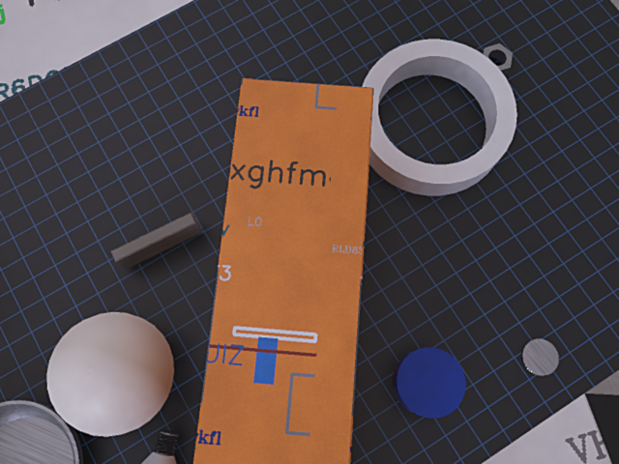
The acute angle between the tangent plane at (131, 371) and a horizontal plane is 36 degrees.
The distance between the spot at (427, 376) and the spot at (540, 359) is 7.6 cm.
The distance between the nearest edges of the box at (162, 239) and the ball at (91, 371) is 3.3 cm.
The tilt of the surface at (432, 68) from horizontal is 90 degrees.
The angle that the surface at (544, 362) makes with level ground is 0 degrees.
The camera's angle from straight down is 14 degrees.
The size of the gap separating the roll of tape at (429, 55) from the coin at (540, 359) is 10.4 cm.
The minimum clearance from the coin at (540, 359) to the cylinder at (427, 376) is 4.2 cm.
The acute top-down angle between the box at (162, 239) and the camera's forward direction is 65 degrees.
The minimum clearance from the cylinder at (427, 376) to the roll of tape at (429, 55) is 9.9 cm.
